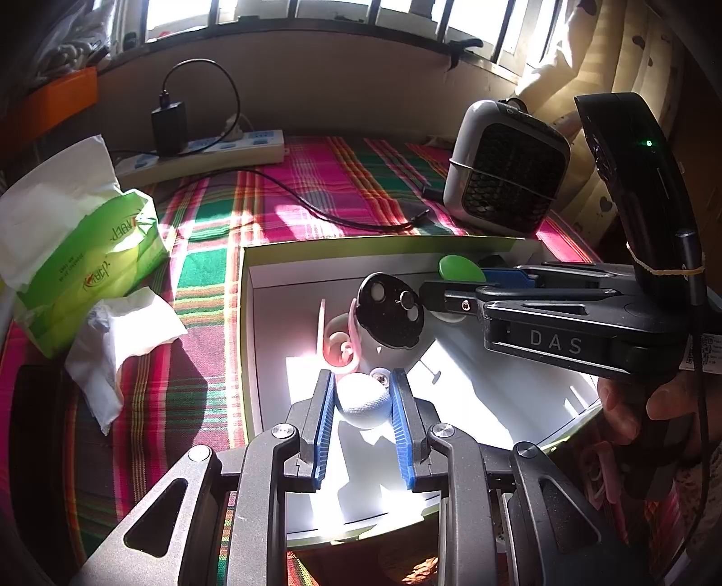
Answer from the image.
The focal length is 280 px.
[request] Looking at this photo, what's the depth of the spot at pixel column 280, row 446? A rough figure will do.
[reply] approx. 7 cm
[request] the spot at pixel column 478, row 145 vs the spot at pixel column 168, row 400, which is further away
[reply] the spot at pixel column 478, row 145
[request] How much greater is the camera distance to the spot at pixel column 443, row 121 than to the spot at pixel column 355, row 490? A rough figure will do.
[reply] approx. 35 cm
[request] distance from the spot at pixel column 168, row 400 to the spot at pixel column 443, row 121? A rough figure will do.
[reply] approx. 61 cm
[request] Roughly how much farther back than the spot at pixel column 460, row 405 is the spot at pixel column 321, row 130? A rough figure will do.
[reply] approx. 29 cm
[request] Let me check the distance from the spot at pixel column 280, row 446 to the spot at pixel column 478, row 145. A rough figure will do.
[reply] approx. 26 cm
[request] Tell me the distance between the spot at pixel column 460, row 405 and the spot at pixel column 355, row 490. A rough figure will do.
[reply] approx. 7 cm
